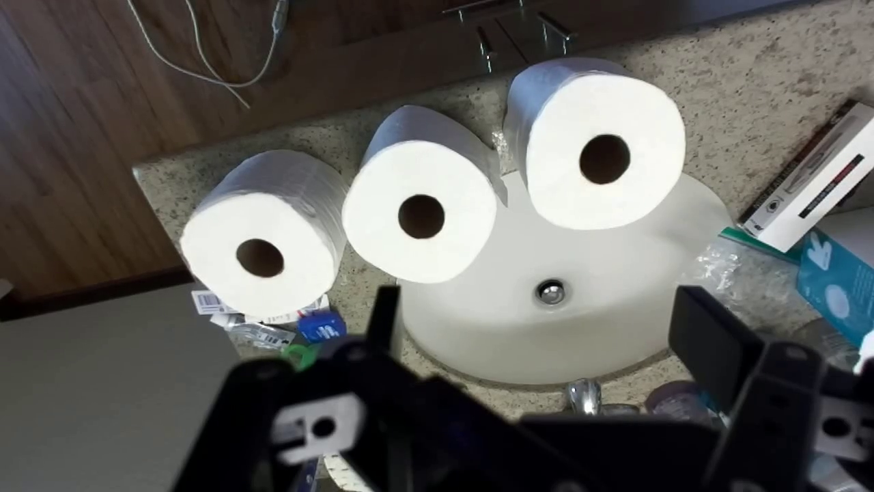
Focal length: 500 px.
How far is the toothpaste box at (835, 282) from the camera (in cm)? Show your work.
Real span ≈ 12.5 cm
Edges: (835, 214), (835, 327)
Span in the image = 327 - 214 = 113 px
Distance from the camera = focal length · real span / span in the image = 500 · 12.5 / 113 = 55.3 cm
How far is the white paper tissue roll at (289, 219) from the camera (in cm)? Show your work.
Real span ≈ 16.7 cm
Edges: (217, 295), (336, 171)
Span in the image = √((336 - 217)² + (295 - 171)²) = 172 px
Distance from the camera = focal length · real span / span in the image = 500 · 16.7 / 172 = 48.5 cm
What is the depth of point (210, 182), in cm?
54.1
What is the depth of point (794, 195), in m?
0.515
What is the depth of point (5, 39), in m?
1.302
